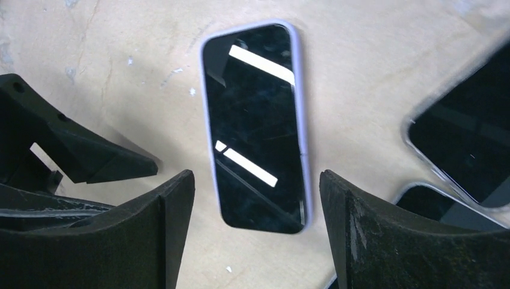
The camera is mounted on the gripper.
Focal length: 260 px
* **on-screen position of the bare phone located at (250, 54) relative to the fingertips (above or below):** above
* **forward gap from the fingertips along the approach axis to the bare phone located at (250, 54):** 7.9 cm
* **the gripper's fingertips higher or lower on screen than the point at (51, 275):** higher
